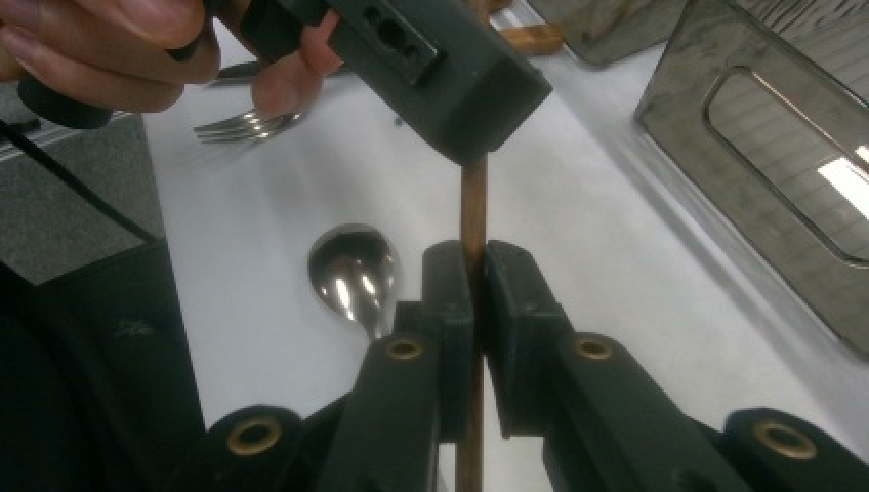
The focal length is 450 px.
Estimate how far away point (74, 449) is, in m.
0.221
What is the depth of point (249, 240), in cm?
20.9
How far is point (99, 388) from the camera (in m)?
0.241
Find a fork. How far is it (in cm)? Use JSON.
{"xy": [244, 128], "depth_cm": 23.7}
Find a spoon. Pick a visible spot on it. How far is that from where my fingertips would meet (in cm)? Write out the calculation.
Where the fingertips would meet: at (469, 272), depth ≈ 11.2 cm
Spoon: at (351, 261), depth ≈ 19.9 cm
Forward = object depth − fingertip depth = 19.9 − 11.2 = 8.7 cm
Right of the fingertips ≈ -4.6 cm
Down from the fingertips ≈ 0.0 cm
Distance = √(forward² + right² + down²) = √(8.7² + (-4.6)² + 0.0²) = 9.8 cm
